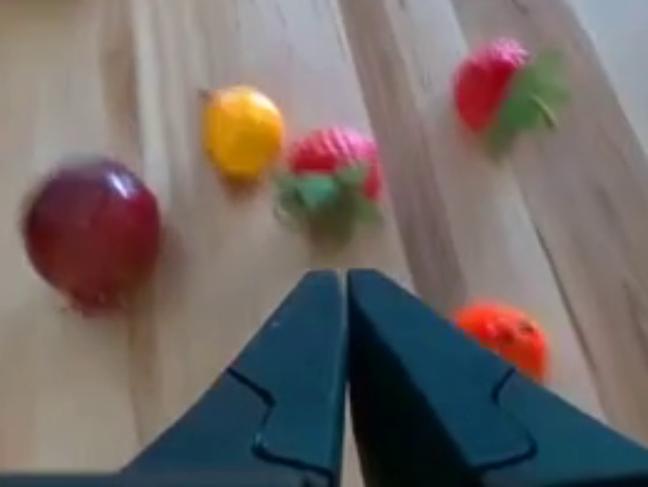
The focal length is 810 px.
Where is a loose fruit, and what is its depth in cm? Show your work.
Position in the image: (93, 229)
Opposite edges: (44, 182), (144, 282)
Apparent span = √((144 − 44)² + (282 − 182)²) = 141 px
Real span ≈ 4.7 cm
Distance from the camera = focal length × real span / apparent span = 810 × 4.7 / 141 = 27.0 cm
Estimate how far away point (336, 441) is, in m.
0.063
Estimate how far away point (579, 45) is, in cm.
30.3
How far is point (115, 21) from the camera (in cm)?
35.6
